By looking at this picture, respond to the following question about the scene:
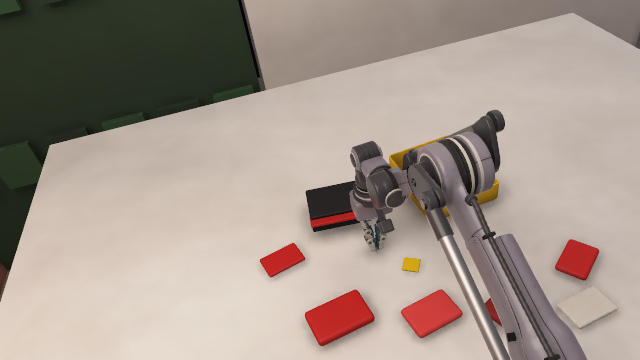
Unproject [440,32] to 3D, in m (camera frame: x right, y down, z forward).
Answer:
(0.500, -0.612, 2.065)

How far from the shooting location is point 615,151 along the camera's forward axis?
1.23 m

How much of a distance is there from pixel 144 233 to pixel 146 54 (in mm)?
868

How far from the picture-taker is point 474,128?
594 mm

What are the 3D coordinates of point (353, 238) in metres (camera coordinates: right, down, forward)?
(0.076, 0.134, 1.137)

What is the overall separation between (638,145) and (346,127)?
0.76 metres

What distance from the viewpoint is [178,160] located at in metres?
1.47

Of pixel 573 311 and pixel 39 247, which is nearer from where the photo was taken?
pixel 573 311

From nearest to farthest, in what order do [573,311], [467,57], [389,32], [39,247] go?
1. [573,311]
2. [39,247]
3. [467,57]
4. [389,32]

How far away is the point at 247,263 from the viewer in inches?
44.32

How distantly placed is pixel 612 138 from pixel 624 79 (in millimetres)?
305

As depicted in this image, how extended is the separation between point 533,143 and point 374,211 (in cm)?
56.5

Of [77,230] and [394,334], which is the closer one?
[394,334]

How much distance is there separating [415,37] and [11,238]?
194.9 cm

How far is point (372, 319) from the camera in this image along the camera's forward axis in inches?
37.53

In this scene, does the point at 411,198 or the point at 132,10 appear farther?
the point at 132,10

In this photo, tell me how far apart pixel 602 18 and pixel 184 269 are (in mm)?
2117

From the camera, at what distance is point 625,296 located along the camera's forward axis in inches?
36.55

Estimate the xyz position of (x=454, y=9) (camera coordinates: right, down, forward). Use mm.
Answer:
(545, -691, 2017)

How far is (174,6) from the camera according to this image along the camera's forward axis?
1.77 m

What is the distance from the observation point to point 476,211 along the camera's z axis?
524mm

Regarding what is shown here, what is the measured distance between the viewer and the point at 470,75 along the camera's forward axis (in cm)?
159.9

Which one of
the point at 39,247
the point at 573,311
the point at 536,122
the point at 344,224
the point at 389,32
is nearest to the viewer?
the point at 573,311
